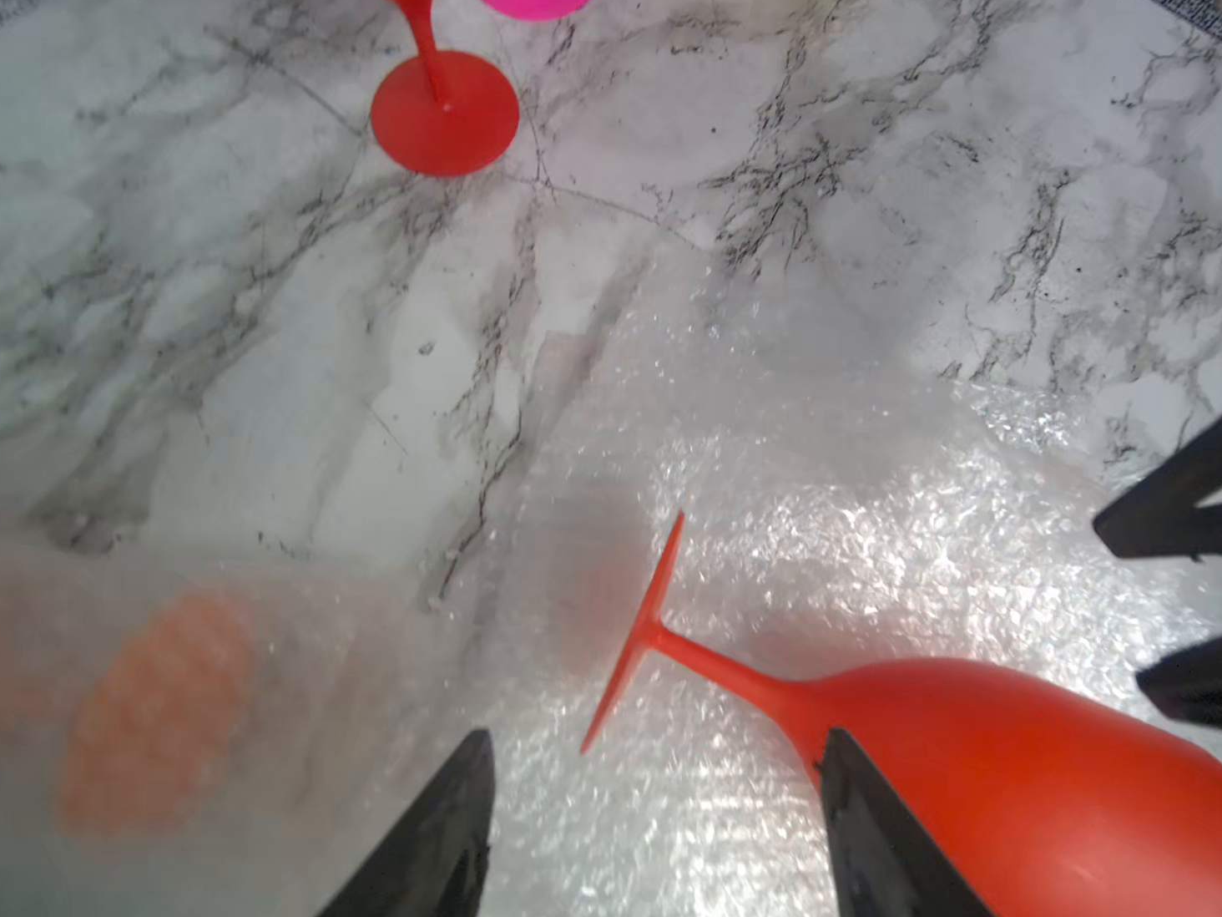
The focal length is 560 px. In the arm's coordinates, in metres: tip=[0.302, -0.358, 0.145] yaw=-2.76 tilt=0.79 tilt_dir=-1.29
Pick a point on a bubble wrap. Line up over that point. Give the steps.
Bubble wrap: at (892, 501)
Where the gripper would land: (616, 693)
Offset right in the image: about 0.122 m
Offset up in the image: about 0.071 m
Image right, in the arm's axes = (cos(yaw), sin(yaw)) = (cos(-2.76), sin(-2.76)) = (-0.928, -0.372)
Image up, in the arm's axes = (-sin(yaw), cos(yaw)) = (0.372, -0.928)
Move = offset right * image right + offset up * image up = 0.122 * (-0.928, -0.372) + 0.071 * (0.372, -0.928) = (-0.087, -0.111) m
New position = tip + move = (0.302, -0.358) + (-0.087, -0.111) = (0.215, -0.469) m
Length of the move = sqrt((-0.087)^2 + (-0.111)^2) = 0.141 m
Lined up before moving (within 0.02 m)? 0.141 >= 0.02, so no
